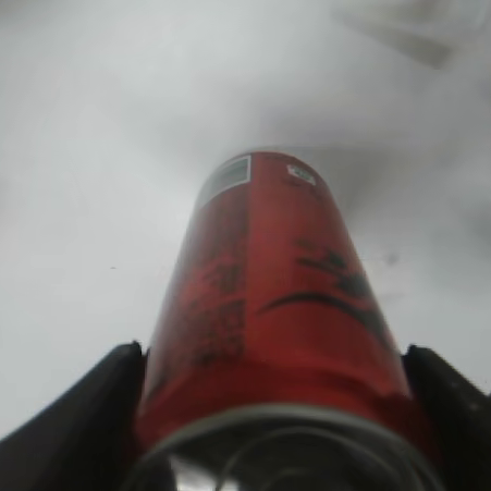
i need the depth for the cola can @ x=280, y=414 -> I'd estimate 0.074 meters.
